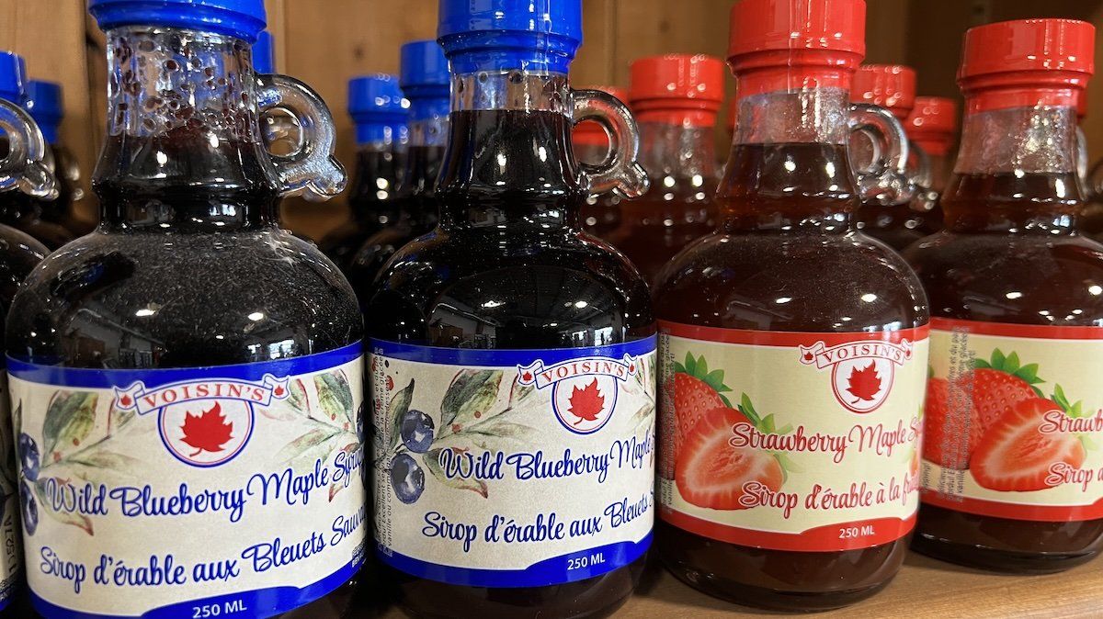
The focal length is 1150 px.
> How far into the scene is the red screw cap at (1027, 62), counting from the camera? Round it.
approx. 0.35 meters
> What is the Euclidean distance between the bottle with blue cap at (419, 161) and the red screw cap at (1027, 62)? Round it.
approx. 0.20 meters
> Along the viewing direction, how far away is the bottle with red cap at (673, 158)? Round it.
approx. 0.44 meters
